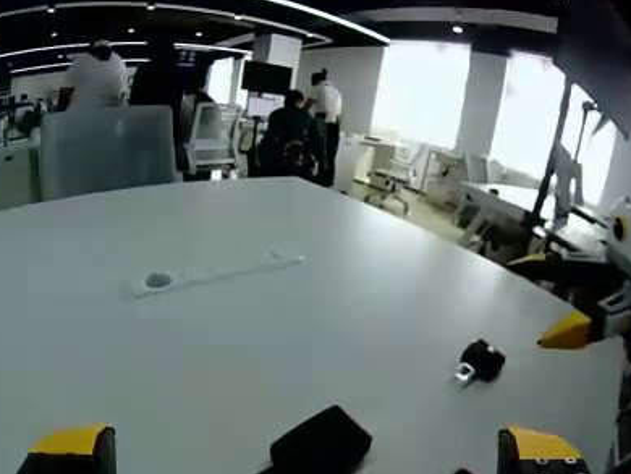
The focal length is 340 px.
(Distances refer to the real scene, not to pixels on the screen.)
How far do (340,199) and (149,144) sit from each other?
0.637 meters

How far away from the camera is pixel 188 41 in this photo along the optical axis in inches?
239.97

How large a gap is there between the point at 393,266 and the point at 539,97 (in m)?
4.961

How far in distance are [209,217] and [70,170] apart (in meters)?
0.520

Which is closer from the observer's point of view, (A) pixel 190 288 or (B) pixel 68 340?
(B) pixel 68 340

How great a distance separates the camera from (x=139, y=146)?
961mm

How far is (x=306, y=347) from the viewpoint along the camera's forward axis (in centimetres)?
38.5

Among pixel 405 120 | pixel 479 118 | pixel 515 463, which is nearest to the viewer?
pixel 515 463

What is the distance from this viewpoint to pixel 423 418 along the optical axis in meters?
0.299

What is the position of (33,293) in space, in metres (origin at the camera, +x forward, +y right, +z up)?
(0.364, -0.404, -0.070)

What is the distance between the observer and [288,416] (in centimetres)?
28.3

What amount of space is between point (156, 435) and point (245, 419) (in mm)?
82

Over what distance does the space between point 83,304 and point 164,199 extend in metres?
0.499

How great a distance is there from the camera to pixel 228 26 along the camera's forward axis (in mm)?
5932

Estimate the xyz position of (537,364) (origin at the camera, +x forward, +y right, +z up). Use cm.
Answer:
(39.8, 32.7, -17.7)

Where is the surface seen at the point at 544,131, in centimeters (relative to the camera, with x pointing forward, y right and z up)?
(393.6, 323.6, 156.5)

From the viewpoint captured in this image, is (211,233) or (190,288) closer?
(190,288)

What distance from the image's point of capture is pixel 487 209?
7.432 feet

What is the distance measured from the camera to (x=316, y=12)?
483.7cm

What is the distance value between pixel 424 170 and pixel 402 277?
4.696m

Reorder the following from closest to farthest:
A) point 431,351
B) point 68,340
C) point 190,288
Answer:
point 68,340
point 431,351
point 190,288

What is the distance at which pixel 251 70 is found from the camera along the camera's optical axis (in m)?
3.575
